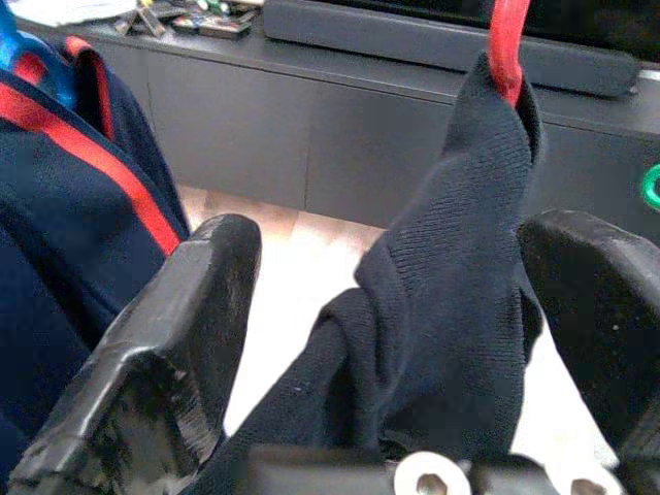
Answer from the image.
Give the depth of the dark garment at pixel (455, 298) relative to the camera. Roughly 0.110 m.
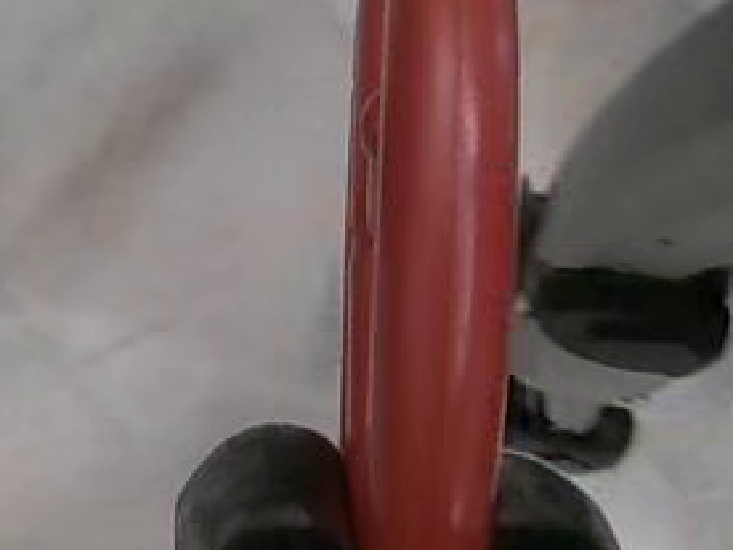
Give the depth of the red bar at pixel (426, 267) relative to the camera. Roughly 0.068 m.
